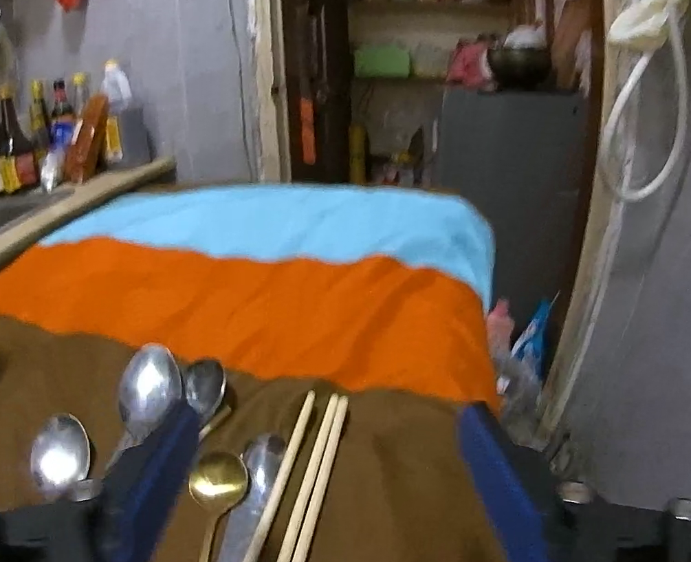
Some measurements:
camera-to-grey cabinet at pixel column 513, row 157 distance:
109 centimeters
camera-to-doorway at pixel column 433, row 41 distance:
180 centimeters
camera-to-point at column 552, row 419 distance:
102 centimeters
camera-to-point at column 573, row 187 distance:
109 centimeters
camera-to-point at column 85, row 136 distance:
74 centimeters
